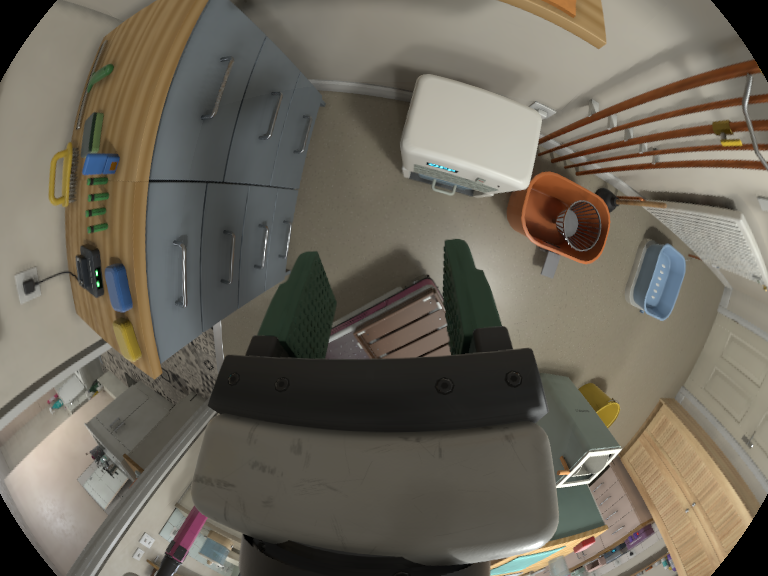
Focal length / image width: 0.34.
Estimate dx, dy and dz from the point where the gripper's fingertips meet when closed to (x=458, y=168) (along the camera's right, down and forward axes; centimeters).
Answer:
(16.9, -26.5, 40.7)

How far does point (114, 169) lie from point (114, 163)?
13 mm

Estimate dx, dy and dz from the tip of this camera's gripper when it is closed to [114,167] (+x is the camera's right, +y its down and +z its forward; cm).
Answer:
(-48.6, -21.0, 12.4)

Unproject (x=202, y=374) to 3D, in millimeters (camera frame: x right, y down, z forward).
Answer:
(-1316, 627, 1517)

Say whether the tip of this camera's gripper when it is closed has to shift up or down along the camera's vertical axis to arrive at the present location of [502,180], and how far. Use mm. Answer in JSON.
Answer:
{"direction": "up", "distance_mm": 239}

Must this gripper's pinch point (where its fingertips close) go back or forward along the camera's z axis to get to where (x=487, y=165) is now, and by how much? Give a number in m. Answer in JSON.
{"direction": "forward", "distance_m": 0.377}

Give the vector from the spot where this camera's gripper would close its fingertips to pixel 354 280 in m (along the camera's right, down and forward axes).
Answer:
(-0.134, -0.027, 1.057)

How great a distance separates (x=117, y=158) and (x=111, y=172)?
0.096 feet

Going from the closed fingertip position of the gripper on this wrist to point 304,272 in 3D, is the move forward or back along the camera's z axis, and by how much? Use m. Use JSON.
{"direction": "back", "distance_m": 0.021}

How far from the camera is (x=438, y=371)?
0.06 metres

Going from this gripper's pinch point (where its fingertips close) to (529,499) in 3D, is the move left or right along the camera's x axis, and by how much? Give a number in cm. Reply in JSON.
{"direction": "right", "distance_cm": 3.0}

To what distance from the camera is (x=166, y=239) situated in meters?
0.40

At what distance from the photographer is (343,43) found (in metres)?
0.54

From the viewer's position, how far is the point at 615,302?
3.529 ft

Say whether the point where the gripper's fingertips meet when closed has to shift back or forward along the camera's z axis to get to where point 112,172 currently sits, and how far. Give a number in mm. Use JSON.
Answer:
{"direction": "forward", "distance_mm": 126}

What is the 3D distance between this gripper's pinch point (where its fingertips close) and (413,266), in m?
1.02

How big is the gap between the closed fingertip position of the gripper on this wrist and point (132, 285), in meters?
0.50

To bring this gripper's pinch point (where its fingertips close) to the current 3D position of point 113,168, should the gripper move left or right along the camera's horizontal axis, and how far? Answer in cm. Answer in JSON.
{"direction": "left", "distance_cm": 48.7}

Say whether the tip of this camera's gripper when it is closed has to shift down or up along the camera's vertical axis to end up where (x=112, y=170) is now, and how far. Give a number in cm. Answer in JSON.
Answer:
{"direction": "up", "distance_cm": 20.5}
